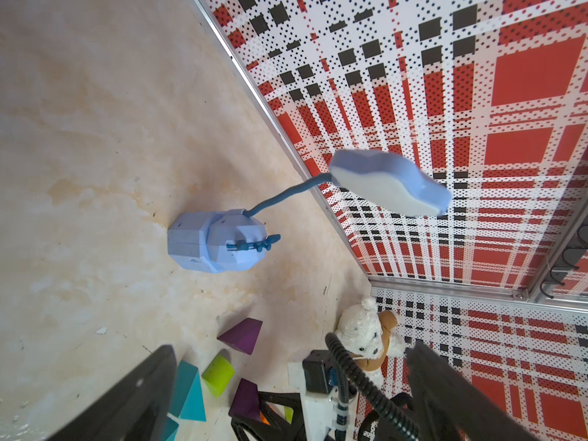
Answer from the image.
Input: If this scene were split into depth-ordered layers for compositing, would the layer for the lime-green block at (217,375) sit above the layer for the plush bear at (364,328)?
Output: yes
Input: To avoid crossing, the arm entering from the image's left edge should take which object, the teal triangle at (193,411) or the plush bear at (364,328)?
Output: the teal triangle
Input: Would moving the lime-green block at (217,375) a bit to the left, as the camera sees it, bring it sideways closer to the plush bear at (364,328)?
Output: no
Input: If a flash went off at the camera, which object would its light reach first, the lime-green block at (217,375) or the plush bear at (364,328)?
Output: the lime-green block
